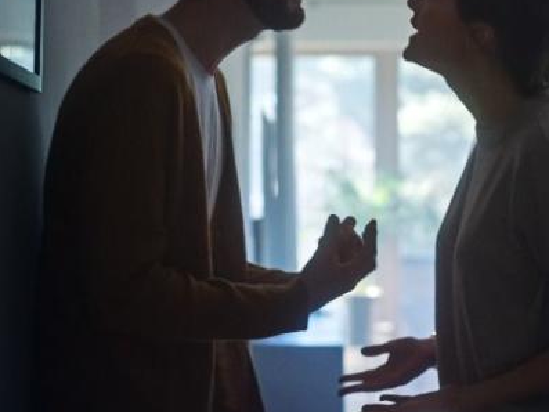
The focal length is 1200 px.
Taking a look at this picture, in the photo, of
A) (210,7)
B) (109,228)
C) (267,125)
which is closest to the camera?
(109,228)

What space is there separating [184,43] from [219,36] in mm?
73

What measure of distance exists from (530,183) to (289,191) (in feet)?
19.5

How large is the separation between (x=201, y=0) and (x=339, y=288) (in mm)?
529

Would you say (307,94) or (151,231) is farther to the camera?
(307,94)

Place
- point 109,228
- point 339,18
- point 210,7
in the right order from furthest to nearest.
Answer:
1. point 339,18
2. point 210,7
3. point 109,228

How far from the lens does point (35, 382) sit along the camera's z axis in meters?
1.85

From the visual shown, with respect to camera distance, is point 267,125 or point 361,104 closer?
point 267,125

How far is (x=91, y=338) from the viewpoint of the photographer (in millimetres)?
1687

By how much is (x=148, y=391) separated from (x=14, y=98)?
0.49 meters

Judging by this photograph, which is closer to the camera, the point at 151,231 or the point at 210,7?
the point at 151,231

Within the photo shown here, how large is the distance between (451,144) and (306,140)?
1138 mm

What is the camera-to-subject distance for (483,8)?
1724 mm

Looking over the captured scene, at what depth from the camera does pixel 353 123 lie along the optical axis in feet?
30.3

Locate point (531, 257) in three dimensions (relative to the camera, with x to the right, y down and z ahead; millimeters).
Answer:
(344, 69, 1585)

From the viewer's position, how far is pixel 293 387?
4571 millimetres

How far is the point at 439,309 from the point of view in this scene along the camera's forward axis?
176cm

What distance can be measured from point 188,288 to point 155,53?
337mm

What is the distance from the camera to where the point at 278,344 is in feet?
15.1

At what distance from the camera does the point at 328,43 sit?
8843mm

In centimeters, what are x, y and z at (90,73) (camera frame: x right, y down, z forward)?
(-26, -19, 171)

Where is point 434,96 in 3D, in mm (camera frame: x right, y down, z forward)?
(1254, -860, 9323)

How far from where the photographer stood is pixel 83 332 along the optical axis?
170cm
